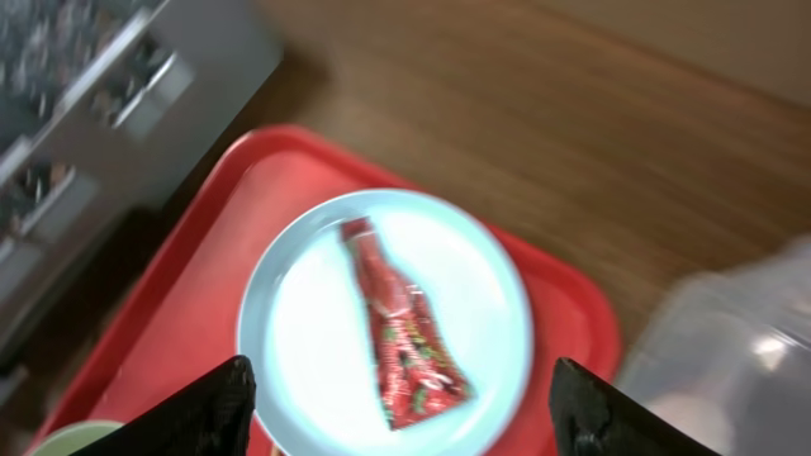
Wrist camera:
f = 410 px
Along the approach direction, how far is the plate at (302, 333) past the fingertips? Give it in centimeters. about 15.0 centimeters
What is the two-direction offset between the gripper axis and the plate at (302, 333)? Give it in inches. left 2.7 inches; down 4.3 inches
